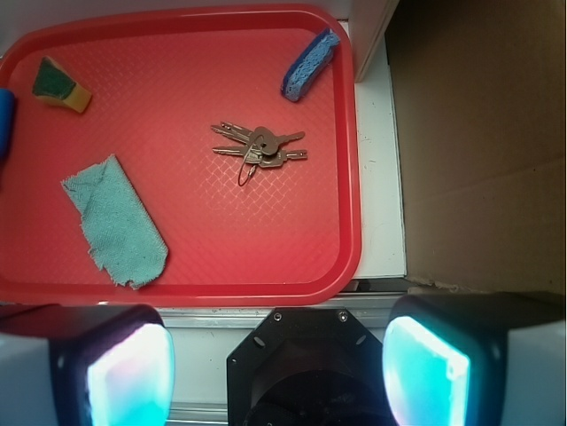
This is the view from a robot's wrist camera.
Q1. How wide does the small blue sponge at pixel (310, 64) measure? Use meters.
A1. I'd estimate 0.027 meters.

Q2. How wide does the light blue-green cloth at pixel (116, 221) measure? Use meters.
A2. I'd estimate 0.066 meters.

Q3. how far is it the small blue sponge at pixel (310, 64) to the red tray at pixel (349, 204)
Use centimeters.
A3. Straight line: 14.0 centimeters.

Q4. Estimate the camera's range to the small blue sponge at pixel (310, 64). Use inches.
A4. It's 10.9 inches away.

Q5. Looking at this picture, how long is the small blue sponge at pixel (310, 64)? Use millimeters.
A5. 79 millimeters or so.

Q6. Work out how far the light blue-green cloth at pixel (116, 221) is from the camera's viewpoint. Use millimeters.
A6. Around 280 millimeters.

